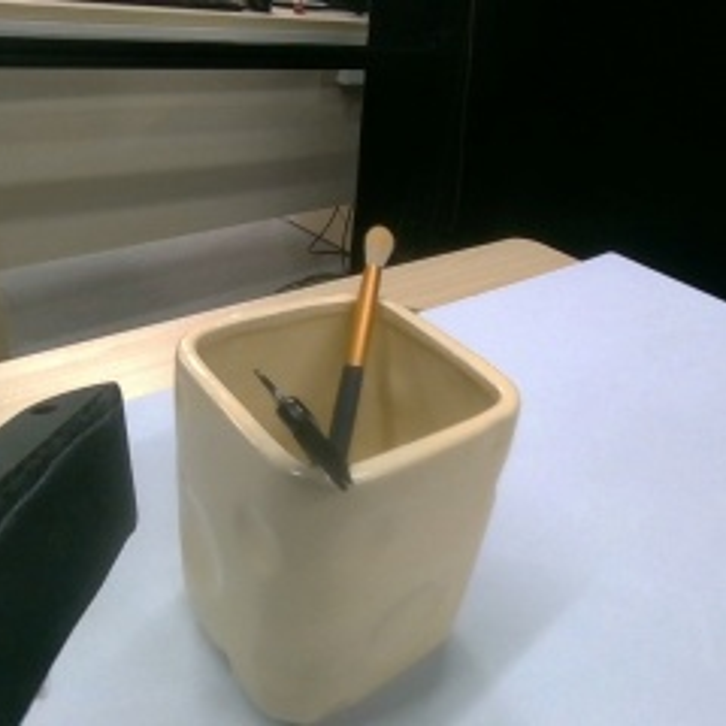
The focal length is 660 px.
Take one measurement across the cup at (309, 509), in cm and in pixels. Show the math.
Actual size ≈ 9.7 cm
Edges: (179, 509), (491, 509)
Size in the image = 491 - 179 = 312 px
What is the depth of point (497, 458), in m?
0.19
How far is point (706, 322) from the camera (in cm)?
52.0
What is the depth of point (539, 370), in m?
0.42
